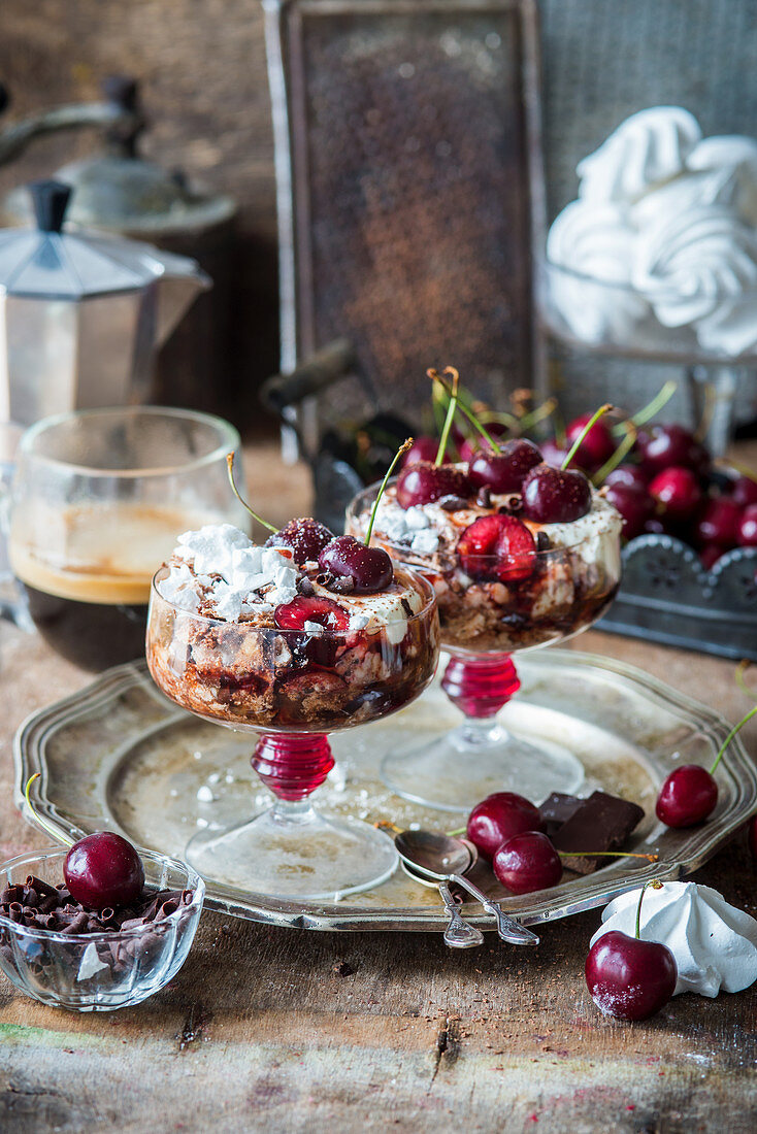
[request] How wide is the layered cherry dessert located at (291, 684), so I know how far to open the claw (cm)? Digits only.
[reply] 8.5
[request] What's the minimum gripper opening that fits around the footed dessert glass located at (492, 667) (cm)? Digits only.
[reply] 9.6
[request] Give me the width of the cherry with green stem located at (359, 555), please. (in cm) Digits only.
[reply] 2.0
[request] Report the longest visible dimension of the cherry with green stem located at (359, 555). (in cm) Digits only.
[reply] 5.3
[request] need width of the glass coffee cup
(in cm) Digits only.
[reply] 7.0
